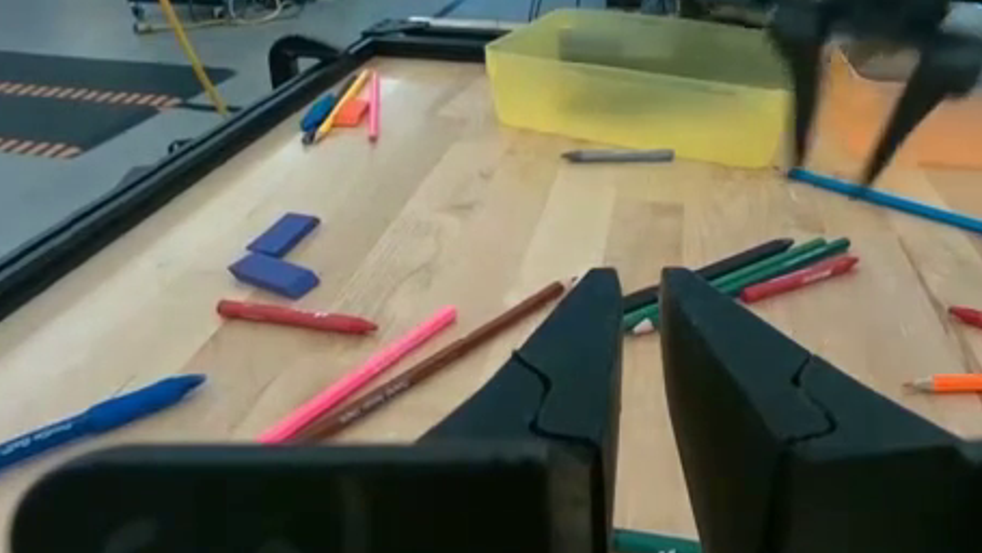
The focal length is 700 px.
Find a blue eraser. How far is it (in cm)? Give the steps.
Position in the image: (281, 236)
Opposite edges: (261, 253), (310, 213)
Span in pixels = √((310 − 261)² + (253 − 213)²) = 63 px
True span ≈ 4.1 cm
Depth = focal length × true span ÷ span in pixels = 700 × 4.1 ÷ 63 = 45.6 cm
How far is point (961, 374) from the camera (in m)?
0.340
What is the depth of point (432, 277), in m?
0.404
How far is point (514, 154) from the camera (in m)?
0.558
